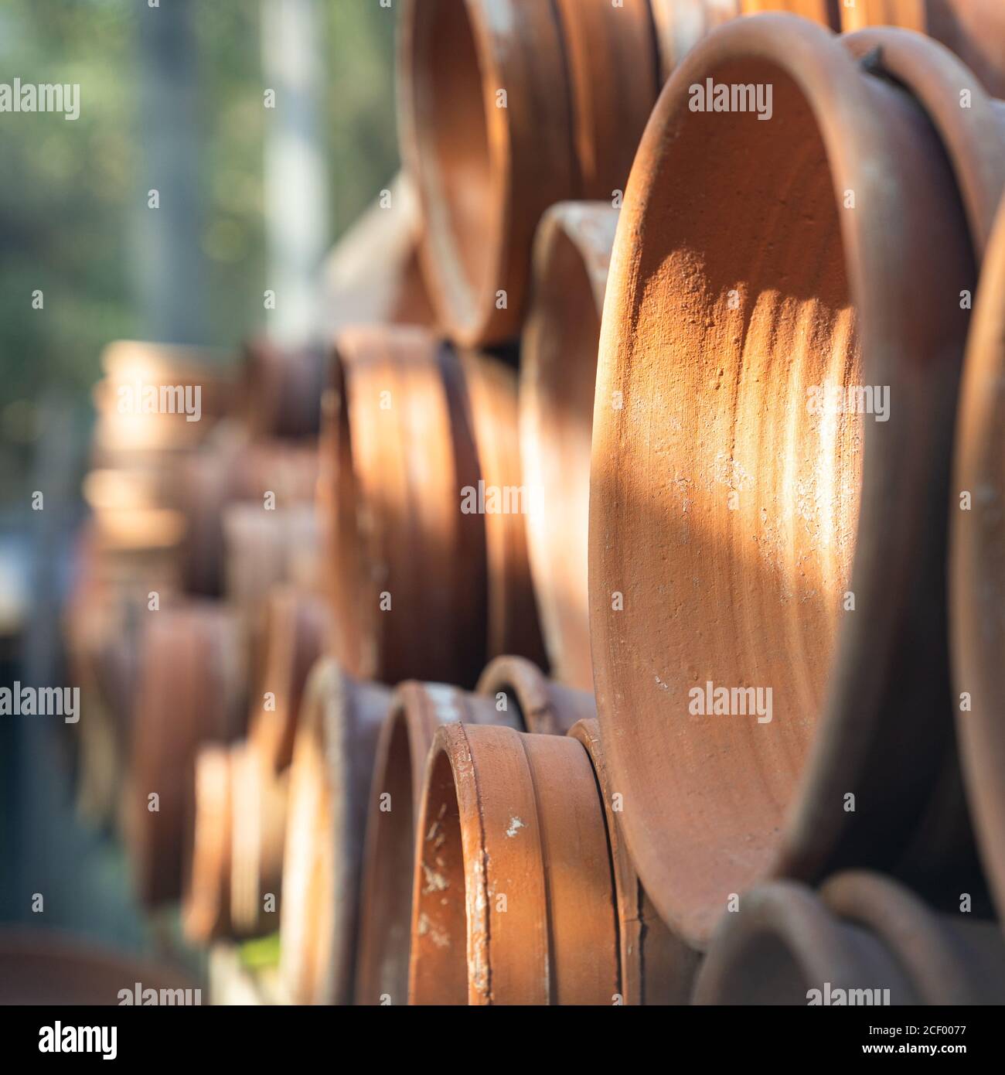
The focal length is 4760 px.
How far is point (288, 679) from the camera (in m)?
2.501
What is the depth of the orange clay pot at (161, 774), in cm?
269.0
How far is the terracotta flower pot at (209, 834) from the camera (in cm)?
257.4
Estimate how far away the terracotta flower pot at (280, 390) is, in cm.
283.6
